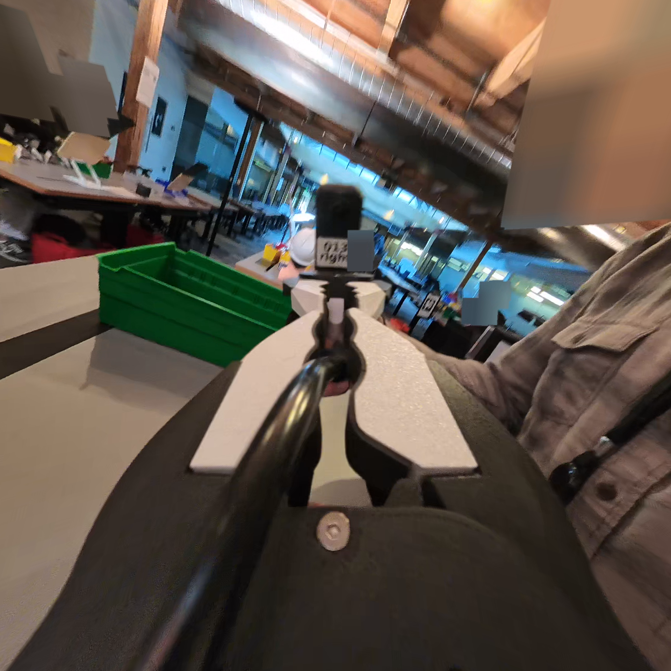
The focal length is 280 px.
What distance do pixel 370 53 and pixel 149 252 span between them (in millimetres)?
4080

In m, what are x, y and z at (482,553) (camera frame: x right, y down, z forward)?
(0.024, 0.036, 0.046)

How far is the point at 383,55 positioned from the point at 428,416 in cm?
443.8

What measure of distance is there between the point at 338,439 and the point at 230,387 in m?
0.373

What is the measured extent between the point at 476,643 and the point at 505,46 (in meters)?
4.364

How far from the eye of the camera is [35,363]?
0.313 metres

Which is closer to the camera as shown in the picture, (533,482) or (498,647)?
(498,647)

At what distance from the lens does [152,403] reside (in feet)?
1.104

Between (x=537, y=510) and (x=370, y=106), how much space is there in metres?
4.623

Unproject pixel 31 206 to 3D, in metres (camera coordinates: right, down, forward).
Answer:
(-2.170, -0.922, 2.010)

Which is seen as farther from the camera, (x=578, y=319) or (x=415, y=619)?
(x=578, y=319)

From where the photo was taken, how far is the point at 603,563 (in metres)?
0.196

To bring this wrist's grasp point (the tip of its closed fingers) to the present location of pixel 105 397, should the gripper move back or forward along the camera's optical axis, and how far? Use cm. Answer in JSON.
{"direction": "forward", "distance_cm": 17.3}

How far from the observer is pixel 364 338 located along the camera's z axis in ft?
0.342

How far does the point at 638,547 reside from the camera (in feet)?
0.601

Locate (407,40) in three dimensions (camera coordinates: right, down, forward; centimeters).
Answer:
(65.1, -265.9, 253.9)

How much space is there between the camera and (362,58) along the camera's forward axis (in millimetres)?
2967

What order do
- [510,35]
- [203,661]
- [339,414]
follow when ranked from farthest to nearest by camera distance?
[510,35], [339,414], [203,661]

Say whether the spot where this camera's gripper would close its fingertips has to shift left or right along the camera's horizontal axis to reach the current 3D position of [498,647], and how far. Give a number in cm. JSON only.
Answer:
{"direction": "right", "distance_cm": 2.2}

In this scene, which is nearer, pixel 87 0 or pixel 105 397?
pixel 105 397

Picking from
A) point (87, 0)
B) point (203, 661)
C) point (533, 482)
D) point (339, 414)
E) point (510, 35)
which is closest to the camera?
point (203, 661)

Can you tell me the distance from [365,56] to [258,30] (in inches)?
54.31

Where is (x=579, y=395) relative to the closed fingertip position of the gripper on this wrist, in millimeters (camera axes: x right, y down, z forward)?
(239, 69, 133)

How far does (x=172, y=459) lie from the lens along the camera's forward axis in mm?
64

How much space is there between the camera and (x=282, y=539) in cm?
4.8

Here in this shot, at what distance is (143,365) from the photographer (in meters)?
0.384

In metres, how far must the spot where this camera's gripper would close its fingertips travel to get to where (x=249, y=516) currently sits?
0.102
